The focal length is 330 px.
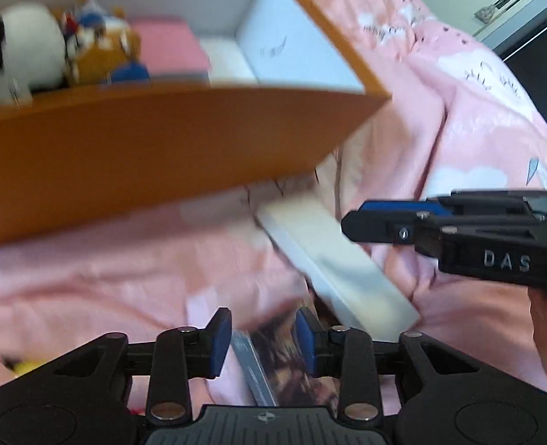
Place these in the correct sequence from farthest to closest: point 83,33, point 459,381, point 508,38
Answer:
point 508,38
point 83,33
point 459,381

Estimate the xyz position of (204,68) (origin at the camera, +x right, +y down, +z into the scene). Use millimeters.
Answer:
(-59, -135, 262)

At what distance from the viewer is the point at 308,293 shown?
0.757 feet

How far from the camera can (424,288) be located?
0.28 meters

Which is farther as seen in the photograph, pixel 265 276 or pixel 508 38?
pixel 508 38

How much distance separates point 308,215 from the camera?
0.27 metres

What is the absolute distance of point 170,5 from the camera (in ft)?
0.87

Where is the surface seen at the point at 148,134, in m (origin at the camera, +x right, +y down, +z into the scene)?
(-0.055, -0.040, 0.135)

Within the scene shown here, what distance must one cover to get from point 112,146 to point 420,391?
5.62 inches

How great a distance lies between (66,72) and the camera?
18.3 cm

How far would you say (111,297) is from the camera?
0.18 metres

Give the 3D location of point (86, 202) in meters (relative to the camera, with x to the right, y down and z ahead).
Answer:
(-0.102, -0.012, 0.159)

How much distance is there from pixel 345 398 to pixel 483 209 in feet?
0.49

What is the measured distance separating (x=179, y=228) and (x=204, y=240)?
0.02 m

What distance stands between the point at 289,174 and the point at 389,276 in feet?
0.41

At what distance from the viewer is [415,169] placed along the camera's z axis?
27.6 centimetres

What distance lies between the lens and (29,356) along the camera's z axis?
0.452 feet

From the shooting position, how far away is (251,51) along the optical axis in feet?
1.07

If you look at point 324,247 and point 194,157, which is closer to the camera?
point 194,157

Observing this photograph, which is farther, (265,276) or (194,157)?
(265,276)

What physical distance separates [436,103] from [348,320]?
243 millimetres

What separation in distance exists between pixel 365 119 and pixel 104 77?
0.19 meters

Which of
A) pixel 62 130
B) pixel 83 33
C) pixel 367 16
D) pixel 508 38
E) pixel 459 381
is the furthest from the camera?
pixel 508 38
